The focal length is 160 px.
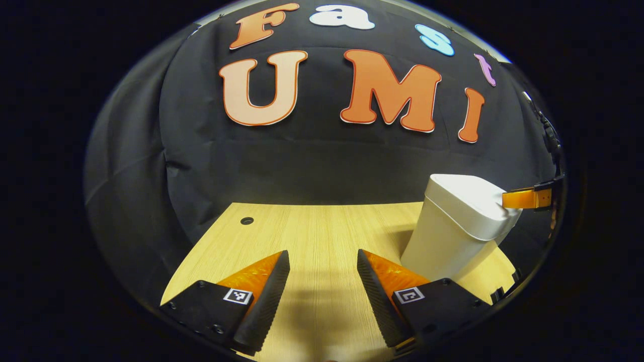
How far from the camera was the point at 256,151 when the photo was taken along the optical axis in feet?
1.662

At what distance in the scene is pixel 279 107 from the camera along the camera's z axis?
427 mm

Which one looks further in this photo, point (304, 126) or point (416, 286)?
point (304, 126)

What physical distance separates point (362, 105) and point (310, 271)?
0.547 meters

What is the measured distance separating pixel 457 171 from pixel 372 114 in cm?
50.0

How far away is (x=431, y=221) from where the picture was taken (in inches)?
10.55

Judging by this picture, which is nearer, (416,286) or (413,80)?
(416,286)

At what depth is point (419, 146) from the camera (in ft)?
1.626

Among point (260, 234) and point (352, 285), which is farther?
point (260, 234)

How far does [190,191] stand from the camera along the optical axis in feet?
1.513

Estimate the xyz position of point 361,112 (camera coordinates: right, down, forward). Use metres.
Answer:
(0.120, -0.247, 0.438)

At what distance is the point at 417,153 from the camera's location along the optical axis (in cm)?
51.1

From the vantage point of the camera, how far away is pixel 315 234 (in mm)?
495

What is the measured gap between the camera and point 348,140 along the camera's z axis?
0.493 m

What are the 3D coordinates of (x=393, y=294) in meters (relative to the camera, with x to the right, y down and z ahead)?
(0.041, 0.073, 0.066)

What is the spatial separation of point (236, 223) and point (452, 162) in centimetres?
91.2

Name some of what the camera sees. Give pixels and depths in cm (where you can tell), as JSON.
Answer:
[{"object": "lid", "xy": [468, 198]}, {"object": "white garbage bin", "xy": [455, 229], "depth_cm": 19.0}, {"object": "bare wooden table", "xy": [311, 231], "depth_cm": 51.0}]

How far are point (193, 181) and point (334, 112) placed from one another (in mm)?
575
